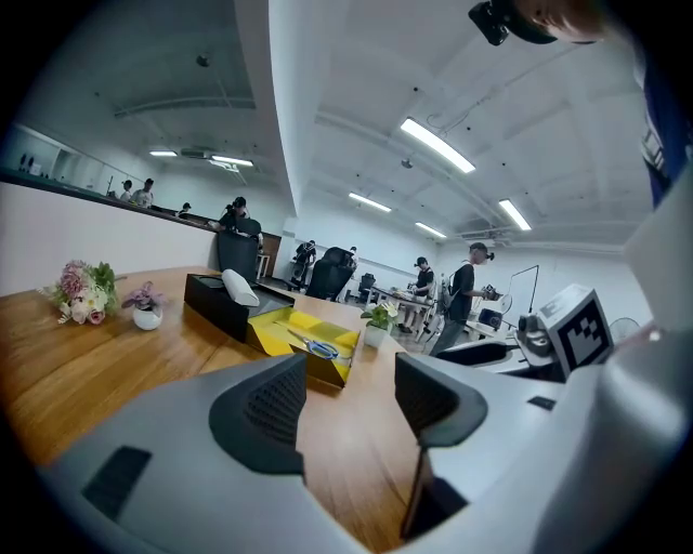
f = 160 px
1. Seen from the camera, which is farther off, the scissors at (319, 347) or point (304, 187)?
Point (304, 187)
2. How far into the scene is point (342, 131), counting from the camera?
2.34 m
3. Is point (397, 195) further away from the camera than point (455, 189)?
Yes
4. From where this photo was taken, how far away is point (426, 245)?
5.36 m
5. how far is the scissors at (319, 347) from point (269, 170) in real life
5.17 m
